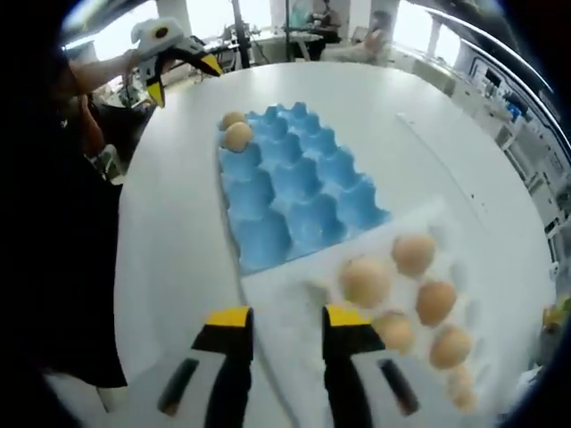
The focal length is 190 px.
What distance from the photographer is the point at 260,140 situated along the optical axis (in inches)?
8.08

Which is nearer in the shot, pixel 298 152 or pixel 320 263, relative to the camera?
pixel 320 263

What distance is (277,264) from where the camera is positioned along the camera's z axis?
0.473 feet

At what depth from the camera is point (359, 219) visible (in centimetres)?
17.0

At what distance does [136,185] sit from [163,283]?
0.195m

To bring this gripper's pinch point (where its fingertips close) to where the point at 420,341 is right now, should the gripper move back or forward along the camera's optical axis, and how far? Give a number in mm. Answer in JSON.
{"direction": "back", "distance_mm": 27}

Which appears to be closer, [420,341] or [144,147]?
[420,341]

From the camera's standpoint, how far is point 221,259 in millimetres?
179

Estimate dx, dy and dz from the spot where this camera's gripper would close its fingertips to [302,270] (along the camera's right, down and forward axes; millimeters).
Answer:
(0, -16, 12)

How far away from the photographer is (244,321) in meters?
0.086

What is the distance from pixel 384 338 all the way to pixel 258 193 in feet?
0.560

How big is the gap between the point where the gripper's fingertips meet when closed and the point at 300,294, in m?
0.004

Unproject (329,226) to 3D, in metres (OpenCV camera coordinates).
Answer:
(0.037, 0.006, 0.165)

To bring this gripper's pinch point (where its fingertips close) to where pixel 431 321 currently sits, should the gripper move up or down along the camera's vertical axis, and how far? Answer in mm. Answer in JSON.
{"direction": "down", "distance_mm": 30}

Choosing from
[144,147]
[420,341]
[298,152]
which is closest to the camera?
[420,341]

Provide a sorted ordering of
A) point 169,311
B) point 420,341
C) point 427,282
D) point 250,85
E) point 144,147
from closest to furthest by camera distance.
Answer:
point 420,341 < point 427,282 < point 169,311 < point 144,147 < point 250,85

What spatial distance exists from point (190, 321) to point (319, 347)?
0.409ft

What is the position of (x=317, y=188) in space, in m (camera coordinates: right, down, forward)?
(0.028, -0.030, 0.180)

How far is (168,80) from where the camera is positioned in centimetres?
267.0

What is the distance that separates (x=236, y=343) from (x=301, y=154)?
7.33 inches

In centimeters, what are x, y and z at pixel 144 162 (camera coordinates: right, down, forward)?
(-27.2, -10.8, 26.9)

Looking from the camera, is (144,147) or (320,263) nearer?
(320,263)

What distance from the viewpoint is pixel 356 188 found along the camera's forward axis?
7.24 inches

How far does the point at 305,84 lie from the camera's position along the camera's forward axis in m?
0.384

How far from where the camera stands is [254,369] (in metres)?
0.126

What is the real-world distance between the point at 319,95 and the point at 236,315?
424 mm

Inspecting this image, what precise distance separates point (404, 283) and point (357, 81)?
549 millimetres
